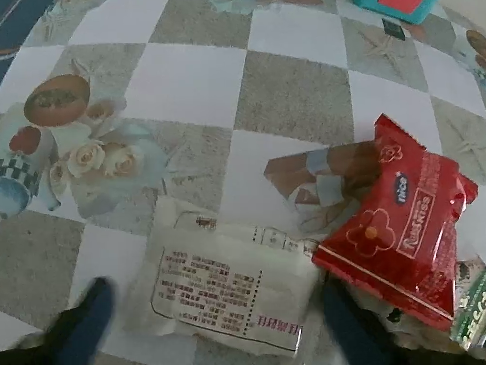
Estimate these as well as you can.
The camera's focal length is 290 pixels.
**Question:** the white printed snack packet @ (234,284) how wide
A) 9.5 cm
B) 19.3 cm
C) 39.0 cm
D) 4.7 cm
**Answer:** D

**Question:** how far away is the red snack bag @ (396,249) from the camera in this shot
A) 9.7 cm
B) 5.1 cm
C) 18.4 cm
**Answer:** A

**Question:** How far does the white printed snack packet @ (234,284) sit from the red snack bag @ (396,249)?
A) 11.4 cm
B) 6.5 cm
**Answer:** B

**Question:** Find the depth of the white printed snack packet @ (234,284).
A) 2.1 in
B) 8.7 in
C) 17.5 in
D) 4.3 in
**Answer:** D

